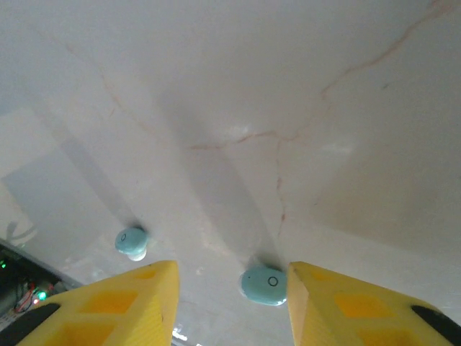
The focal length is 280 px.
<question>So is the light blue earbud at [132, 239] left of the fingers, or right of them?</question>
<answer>left</answer>
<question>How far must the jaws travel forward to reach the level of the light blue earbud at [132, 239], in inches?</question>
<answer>2.3</answer>
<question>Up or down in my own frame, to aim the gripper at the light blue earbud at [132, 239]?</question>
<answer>down</answer>
